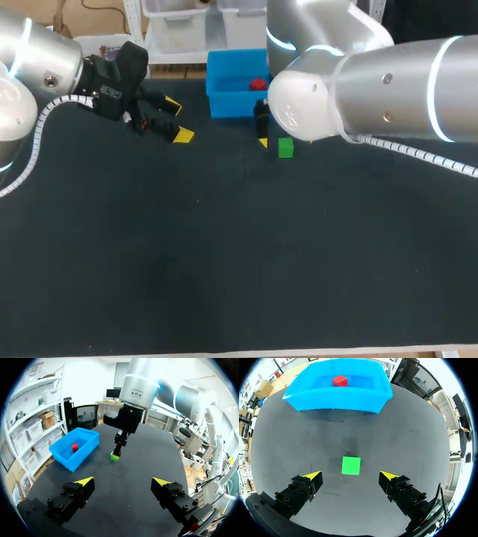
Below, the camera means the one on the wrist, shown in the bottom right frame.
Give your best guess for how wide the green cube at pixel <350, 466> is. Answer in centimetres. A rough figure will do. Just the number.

3

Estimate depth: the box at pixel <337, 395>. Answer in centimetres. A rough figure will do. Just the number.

12

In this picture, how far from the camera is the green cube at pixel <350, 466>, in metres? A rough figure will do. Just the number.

0.12

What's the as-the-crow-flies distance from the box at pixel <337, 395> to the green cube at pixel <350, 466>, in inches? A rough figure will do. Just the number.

5

